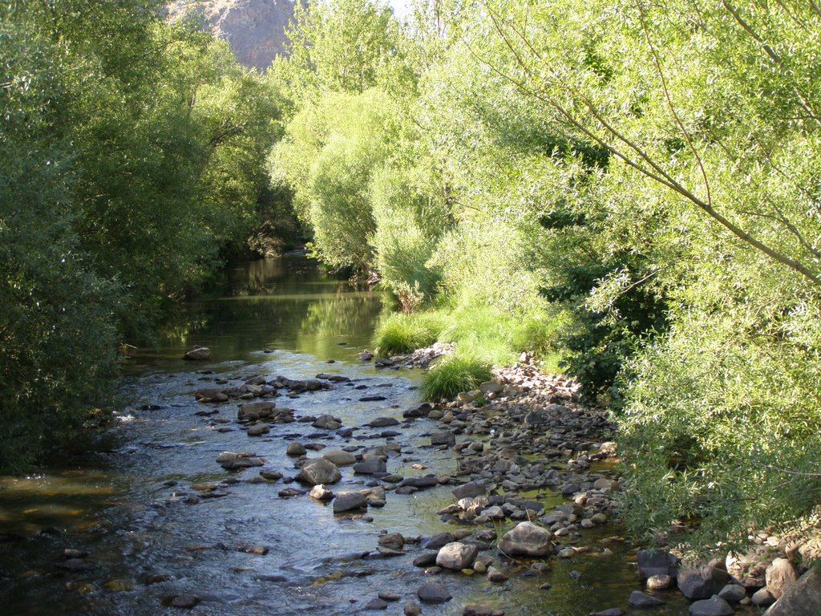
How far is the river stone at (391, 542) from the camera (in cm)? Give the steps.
Edges: (378, 537), (405, 543)
Real size ≈ 32.8 cm
Size in pixels = √((405 - 378)² + (543 - 537)²) = 28 px
Focal length ≈ 760 px
Distance from the camera = focal length · real size / size in pixels = 760 · 32.8 / 28 = 890.3 cm
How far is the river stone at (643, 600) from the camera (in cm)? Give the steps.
Edges: (628, 602), (663, 602)
Real size ≈ 34.5 cm
Size in pixels = 663 - 628 = 35 px
Distance from the camera = focal length · real size / size in pixels = 760 · 34.5 / 35 = 749.1 cm
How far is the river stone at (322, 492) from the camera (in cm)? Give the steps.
Edges: (308, 494), (333, 494)
Real size ≈ 35.9 cm
Size in pixels = 333 - 308 = 25 px
Distance from the camera = focal length · real size / size in pixels = 760 · 35.9 / 25 = 1091.4 cm
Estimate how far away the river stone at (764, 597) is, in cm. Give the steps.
Edges: (754, 605), (769, 591)
Real size ≈ 19.4 cm
Size in pixels = √((769 - 754)² + (605 - 591)²) = 21 px
Distance from the camera = focal length · real size / size in pixels = 760 · 19.4 / 21 = 702.1 cm
